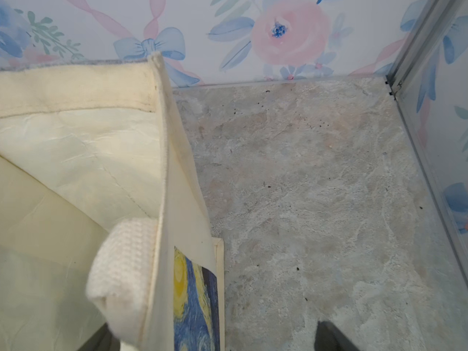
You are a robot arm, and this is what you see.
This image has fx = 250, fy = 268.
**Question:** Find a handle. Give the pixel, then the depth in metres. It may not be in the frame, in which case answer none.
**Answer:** [122, 271], 0.082 m

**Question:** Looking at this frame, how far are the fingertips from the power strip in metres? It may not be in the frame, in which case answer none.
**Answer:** none

